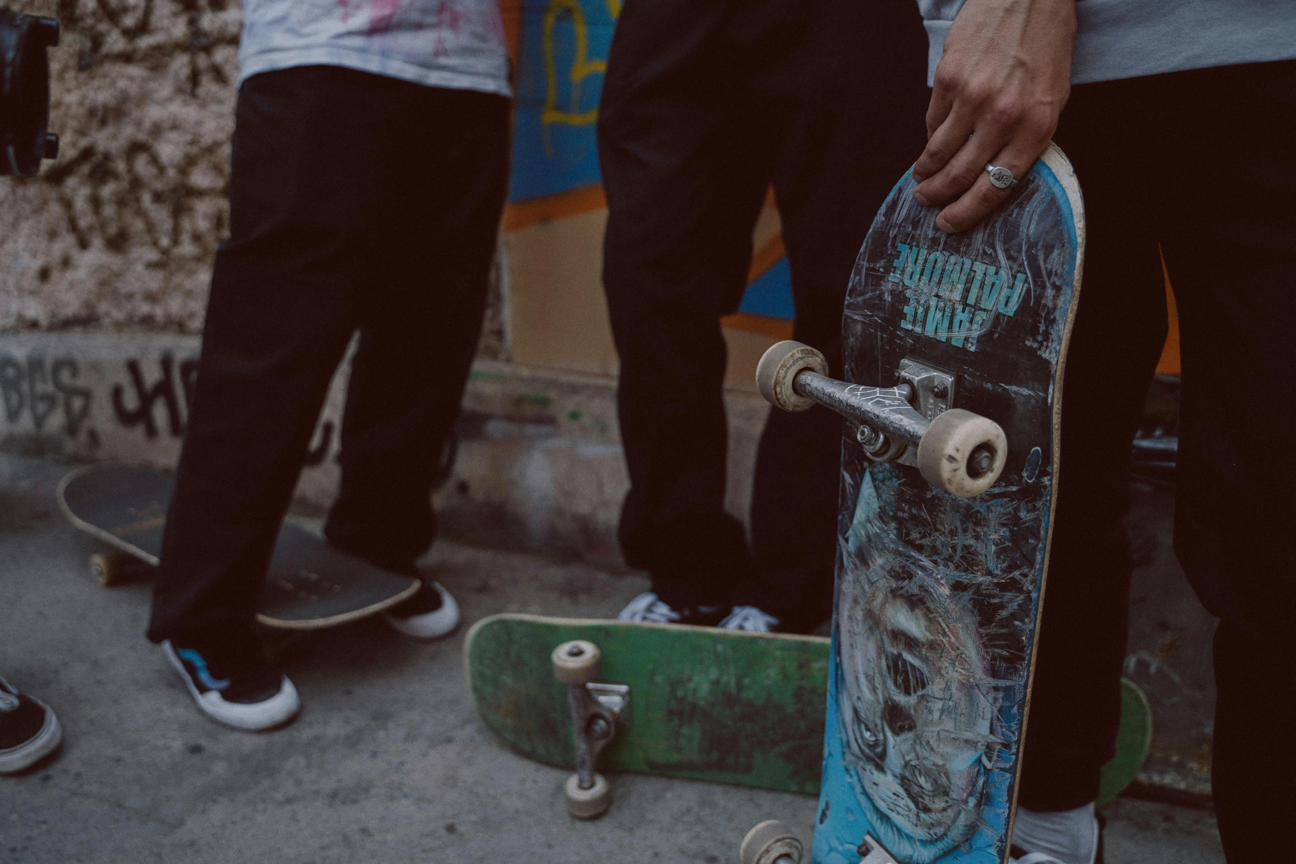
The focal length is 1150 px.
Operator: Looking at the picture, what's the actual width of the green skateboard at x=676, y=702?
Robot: 0.17 m.
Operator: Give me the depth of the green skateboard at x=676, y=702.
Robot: 1.35 m.
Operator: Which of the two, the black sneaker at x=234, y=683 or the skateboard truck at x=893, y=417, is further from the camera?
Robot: The black sneaker.
